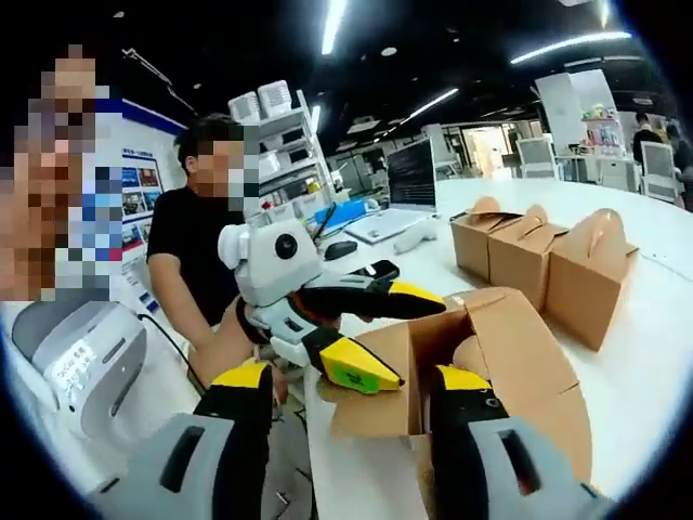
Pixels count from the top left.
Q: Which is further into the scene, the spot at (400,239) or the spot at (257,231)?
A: the spot at (400,239)
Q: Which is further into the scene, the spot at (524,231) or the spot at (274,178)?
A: the spot at (274,178)
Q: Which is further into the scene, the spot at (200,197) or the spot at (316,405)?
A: the spot at (200,197)
